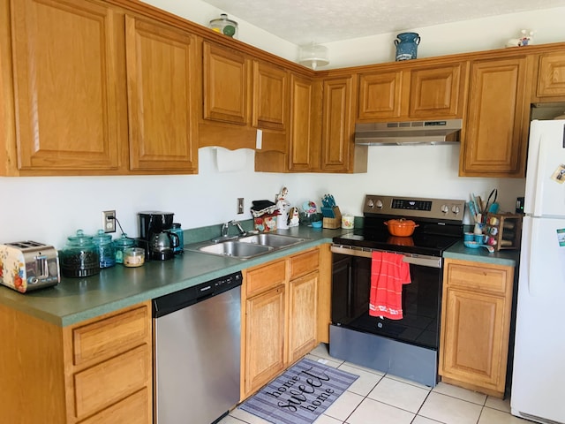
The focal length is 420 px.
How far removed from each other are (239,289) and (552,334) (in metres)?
1.74

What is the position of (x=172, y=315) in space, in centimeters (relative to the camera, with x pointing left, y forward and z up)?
(51, 194, -48)

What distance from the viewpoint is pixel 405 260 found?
280 cm

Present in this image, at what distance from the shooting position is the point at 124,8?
1.98 meters

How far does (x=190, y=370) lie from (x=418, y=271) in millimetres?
1575

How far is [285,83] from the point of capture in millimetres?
3113

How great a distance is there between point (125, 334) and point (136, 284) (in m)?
0.23

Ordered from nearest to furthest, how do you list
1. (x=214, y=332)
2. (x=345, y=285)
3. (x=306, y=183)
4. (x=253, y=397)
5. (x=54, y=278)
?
1. (x=54, y=278)
2. (x=214, y=332)
3. (x=253, y=397)
4. (x=345, y=285)
5. (x=306, y=183)

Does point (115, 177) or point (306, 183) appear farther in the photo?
point (306, 183)

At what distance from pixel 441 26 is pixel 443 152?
95cm

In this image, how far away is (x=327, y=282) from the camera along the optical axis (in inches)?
126

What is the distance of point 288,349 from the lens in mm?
2875

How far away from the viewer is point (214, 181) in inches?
118

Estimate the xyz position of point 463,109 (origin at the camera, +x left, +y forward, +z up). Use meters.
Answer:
(-1.23, 2.87, 0.70)

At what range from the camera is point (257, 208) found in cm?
331

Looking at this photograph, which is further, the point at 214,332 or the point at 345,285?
the point at 345,285

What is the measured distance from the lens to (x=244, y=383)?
248cm

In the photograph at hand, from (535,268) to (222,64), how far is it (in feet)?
6.96

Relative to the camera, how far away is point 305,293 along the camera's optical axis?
3020mm

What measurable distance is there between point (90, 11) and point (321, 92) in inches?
77.1

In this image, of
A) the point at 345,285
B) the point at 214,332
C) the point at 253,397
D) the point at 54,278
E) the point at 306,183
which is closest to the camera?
the point at 54,278

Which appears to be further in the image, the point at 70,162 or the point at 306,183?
the point at 306,183

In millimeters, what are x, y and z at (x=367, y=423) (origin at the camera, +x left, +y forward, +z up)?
(-484, 2393, -1201)
